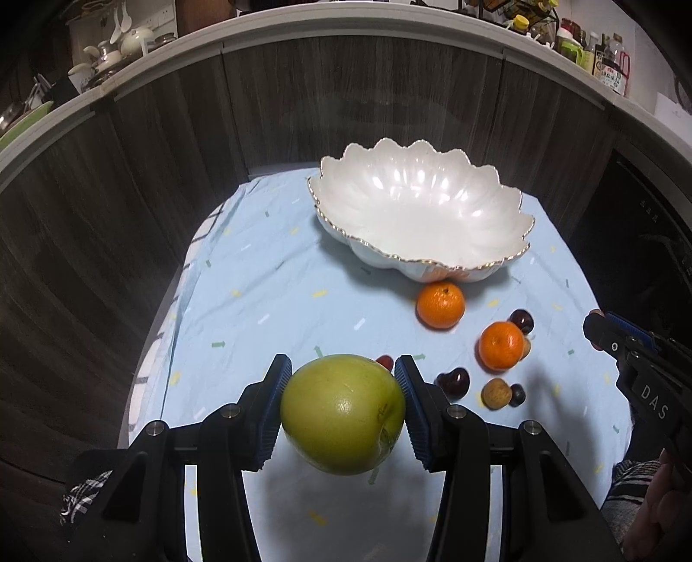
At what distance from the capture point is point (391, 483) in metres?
0.166

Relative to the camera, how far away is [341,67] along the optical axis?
1.275ft

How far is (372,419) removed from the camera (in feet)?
0.249

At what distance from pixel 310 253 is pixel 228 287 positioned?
0.344 ft

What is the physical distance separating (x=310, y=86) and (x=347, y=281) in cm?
44.4

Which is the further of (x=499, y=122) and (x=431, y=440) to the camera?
(x=499, y=122)

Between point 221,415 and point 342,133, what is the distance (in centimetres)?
59.9

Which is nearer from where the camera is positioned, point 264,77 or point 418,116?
point 264,77

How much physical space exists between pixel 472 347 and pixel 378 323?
98 millimetres

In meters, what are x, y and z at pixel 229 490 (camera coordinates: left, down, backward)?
(0.026, 0.044, -0.044)

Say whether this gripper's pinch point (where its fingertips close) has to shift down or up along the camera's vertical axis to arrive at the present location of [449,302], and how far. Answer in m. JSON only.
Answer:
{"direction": "up", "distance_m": 0.027}

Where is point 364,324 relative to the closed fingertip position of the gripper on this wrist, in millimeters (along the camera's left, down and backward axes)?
(-21, -5, -127)

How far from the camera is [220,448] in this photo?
5.6 cm

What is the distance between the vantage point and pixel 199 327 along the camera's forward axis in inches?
9.90

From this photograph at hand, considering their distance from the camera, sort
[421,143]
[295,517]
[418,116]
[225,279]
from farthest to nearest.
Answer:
[418,116] → [421,143] → [225,279] → [295,517]

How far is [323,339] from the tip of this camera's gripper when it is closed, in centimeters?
12.0

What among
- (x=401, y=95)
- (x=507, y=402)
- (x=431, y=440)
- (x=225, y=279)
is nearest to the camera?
(x=431, y=440)

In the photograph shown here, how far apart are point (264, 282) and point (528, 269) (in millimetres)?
336

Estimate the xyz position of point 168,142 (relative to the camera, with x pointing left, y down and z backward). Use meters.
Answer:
(0.451, -0.394, -0.493)

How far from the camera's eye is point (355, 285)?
0.939 ft

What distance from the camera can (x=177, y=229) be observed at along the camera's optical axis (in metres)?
0.739

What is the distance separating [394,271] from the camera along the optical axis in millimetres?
298

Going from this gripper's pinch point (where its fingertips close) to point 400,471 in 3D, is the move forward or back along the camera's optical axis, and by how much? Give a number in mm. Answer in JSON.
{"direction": "forward", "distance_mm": 41}

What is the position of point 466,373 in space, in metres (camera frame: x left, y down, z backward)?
(-0.104, 0.066, -0.199)

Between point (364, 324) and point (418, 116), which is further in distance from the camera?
point (418, 116)

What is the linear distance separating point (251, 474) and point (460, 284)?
0.285 m

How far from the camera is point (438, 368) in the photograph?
227 mm
